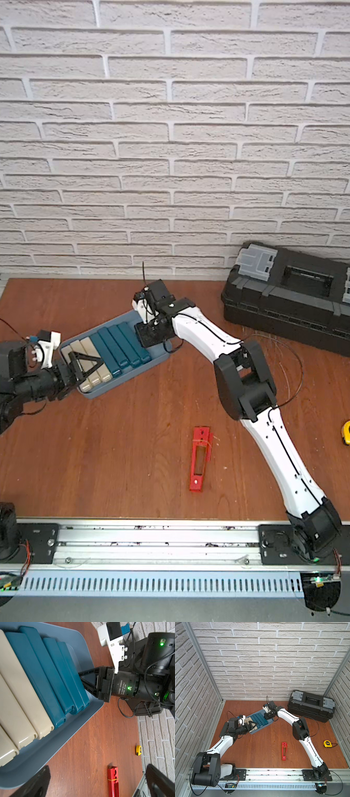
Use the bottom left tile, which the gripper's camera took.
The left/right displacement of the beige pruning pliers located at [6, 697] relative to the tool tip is 5 inches to the left.
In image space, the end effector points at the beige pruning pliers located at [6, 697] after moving up.
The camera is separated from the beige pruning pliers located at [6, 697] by 5 inches.
